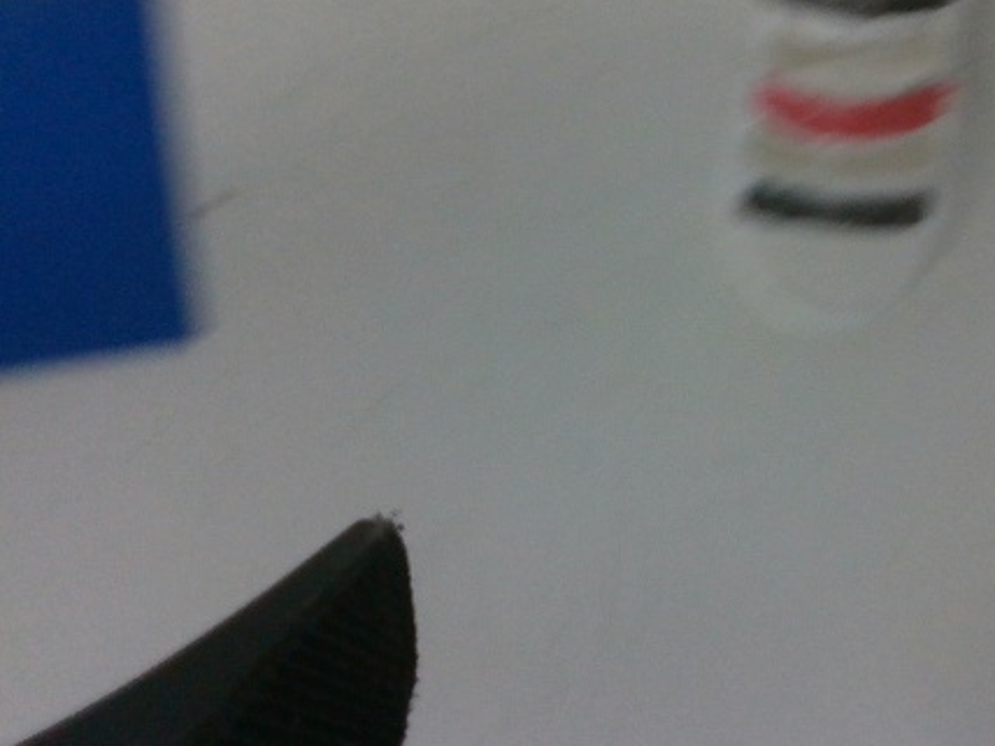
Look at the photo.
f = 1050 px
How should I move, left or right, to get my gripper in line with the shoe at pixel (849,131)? right
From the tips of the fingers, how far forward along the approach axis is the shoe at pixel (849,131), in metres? 0.118 m
